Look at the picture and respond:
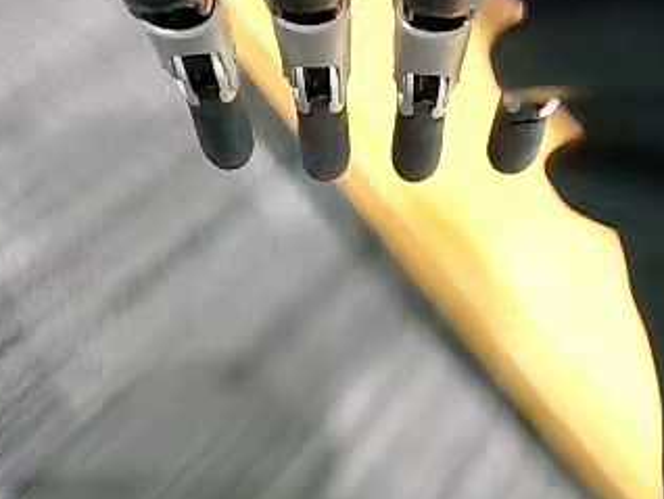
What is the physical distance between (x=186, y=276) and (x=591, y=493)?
0.499 metres

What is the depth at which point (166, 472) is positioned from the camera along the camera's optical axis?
1.762 ft

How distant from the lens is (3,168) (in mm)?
538

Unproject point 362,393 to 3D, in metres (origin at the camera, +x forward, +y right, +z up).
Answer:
(0.606, 0.030, -0.139)

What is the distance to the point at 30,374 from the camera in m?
0.518

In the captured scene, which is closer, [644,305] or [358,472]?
[644,305]

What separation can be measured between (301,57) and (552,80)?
8.9 centimetres

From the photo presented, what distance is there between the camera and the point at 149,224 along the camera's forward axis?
0.566 metres

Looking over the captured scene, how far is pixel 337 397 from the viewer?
1.958 ft

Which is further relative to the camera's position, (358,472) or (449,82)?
(358,472)

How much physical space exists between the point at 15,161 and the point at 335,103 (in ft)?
1.492

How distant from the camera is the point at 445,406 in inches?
24.95

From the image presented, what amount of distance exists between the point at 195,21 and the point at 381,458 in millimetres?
541

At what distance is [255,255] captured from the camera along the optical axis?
59.3 cm

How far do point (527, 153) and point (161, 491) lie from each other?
479 millimetres

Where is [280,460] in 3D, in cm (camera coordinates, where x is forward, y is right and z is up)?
(57.0, -4.5, -19.0)

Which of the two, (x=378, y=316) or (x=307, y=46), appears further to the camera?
(x=378, y=316)

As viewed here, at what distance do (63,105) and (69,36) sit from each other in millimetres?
62

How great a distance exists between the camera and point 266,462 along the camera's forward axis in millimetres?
566

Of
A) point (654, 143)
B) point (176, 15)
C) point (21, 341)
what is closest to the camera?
point (654, 143)

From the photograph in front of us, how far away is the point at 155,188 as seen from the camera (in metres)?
0.574

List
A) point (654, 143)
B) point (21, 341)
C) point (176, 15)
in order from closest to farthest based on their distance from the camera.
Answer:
point (654, 143) < point (176, 15) < point (21, 341)

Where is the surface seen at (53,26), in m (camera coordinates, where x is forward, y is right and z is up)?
(0.569, -0.235, 0.190)
